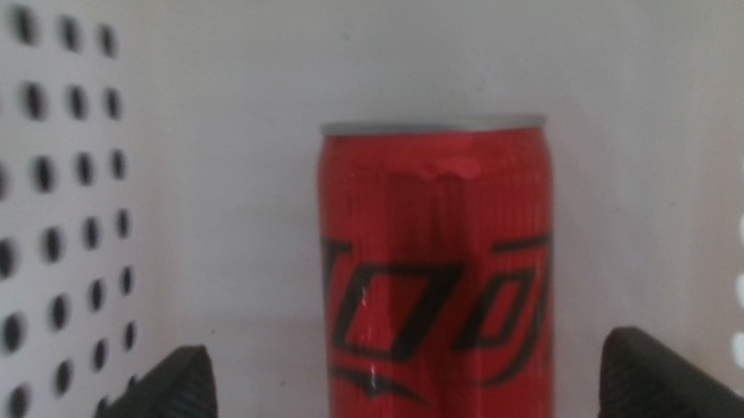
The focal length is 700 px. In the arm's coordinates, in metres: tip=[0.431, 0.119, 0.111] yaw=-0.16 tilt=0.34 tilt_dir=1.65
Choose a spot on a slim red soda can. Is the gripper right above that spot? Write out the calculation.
Slim red soda can: at (436, 306)
Spot straight below the gripper: (427, 339)
Gap right in the image ~ 0.002 m
Gap up in the image ~ 0.007 m
Image right, in the arm's axes = (cos(yaw), sin(yaw)) = (cos(-0.16), sin(-0.16)) = (0.987, -0.159)
Image up, in the arm's axes = (-sin(yaw), cos(yaw)) = (0.159, 0.987)
Move = gap right * image right + gap up * image up = 0.002 * (0.987, -0.159) + 0.007 * (0.159, 0.987) = (0.003, 0.007) m
Goal = tip + move = (0.431, 0.119) + (0.003, 0.007) = (0.434, 0.126) m
Distance to move = sqrt(0.003**2 + 0.007**2) = 0.008 m
Lined up (within 0.02 m)? 0.008 < 0.02, so yes
